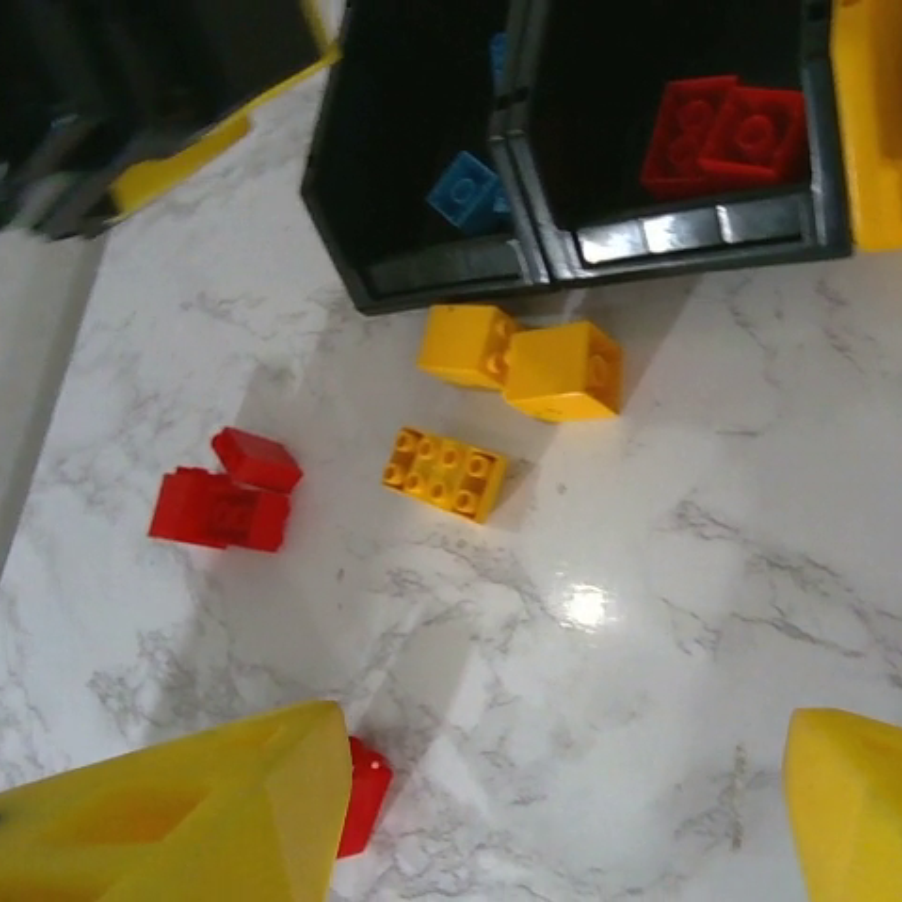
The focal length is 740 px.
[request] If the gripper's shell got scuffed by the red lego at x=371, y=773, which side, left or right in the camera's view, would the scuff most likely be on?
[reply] left
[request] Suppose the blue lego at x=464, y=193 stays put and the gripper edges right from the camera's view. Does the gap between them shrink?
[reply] no
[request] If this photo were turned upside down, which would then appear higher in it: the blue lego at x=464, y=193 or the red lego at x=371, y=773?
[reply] the red lego
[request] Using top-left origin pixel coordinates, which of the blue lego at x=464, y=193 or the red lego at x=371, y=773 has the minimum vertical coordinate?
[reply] the blue lego
